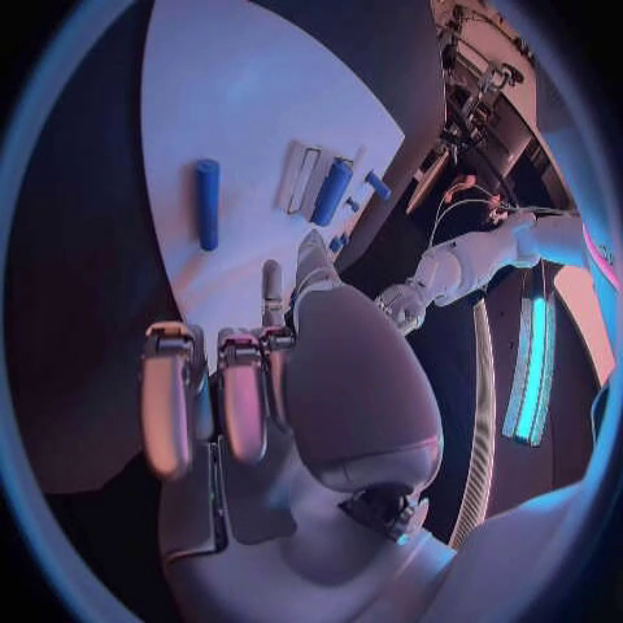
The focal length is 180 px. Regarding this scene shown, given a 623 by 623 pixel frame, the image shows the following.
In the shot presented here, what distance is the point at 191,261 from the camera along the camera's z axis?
0.123m

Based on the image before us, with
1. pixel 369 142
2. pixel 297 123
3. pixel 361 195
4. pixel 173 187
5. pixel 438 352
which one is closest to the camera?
pixel 173 187

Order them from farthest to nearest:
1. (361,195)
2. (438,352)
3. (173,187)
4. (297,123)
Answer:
(438,352) > (361,195) > (297,123) > (173,187)

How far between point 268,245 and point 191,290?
0.094m

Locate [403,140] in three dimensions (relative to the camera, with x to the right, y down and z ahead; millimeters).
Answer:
(189, -269, 252)

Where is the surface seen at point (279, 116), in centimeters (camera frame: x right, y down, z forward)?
(-2.0, -11.1, 9.4)

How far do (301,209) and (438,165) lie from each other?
1.742 meters

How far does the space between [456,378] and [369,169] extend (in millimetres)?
1845

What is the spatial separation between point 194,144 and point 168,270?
0.077 metres

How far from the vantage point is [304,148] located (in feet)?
0.393

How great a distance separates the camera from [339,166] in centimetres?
14.6

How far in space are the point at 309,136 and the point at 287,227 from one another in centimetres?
9.0

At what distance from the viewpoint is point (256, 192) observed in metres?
0.131

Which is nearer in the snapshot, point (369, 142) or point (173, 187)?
point (173, 187)

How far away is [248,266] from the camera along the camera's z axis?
0.192 m

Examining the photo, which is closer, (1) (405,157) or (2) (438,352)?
(1) (405,157)

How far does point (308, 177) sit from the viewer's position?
5.70 inches

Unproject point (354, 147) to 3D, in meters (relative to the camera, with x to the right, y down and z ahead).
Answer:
(0.059, -0.161, 0.175)

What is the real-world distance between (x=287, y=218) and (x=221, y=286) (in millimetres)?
95

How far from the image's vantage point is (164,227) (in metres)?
0.087

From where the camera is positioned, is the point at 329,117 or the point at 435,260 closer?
the point at 329,117

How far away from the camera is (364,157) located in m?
0.204

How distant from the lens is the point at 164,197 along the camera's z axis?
0.075m
